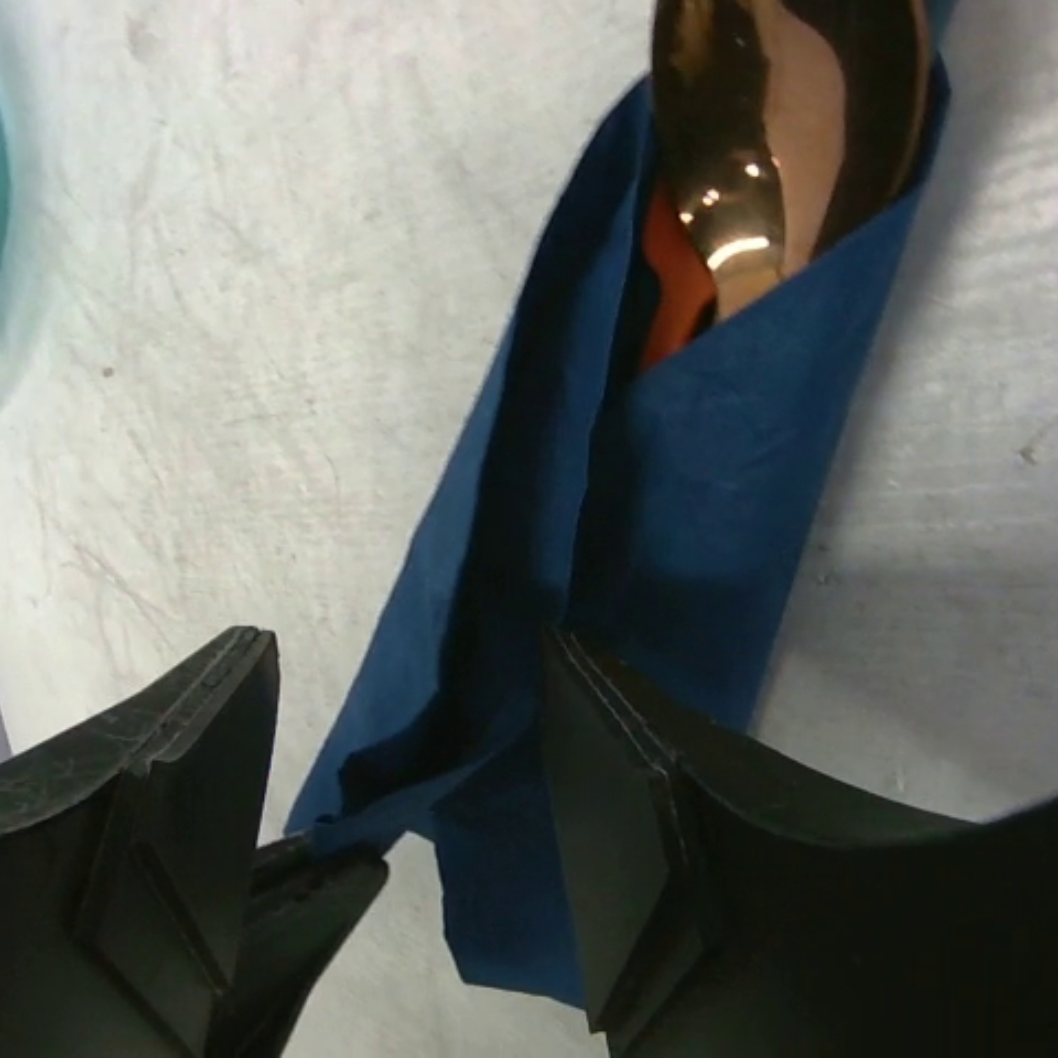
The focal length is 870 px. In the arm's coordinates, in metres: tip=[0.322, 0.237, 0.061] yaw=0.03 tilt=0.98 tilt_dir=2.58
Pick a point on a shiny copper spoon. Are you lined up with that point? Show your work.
Shiny copper spoon: at (792, 100)
Where the gripper would land if lowered straight down: (598, 553)
Error right in the image ≈ 0.040 m
Error up in the image ≈ 0.084 m
Image right, in the arm's axes = (cos(yaw), sin(yaw)) = (cos(0.03), sin(0.03)) = (1.000, 0.030)
Image up, in the arm's axes = (-sin(yaw), cos(yaw)) = (-0.030, 1.000)
Move = error right * image right + error up * image up = 0.040 * (1.000, 0.030) + 0.084 * (-0.030, 1.000) = (0.037, 0.085) m
New position = tip + move = (0.322, 0.237) + (0.037, 0.085) = (0.359, 0.322) m
Distance to move = sqrt(0.037^2 + 0.085^2) = 0.093 m
Lined up (within 0.02 m)? 0.093 >= 0.02, so no
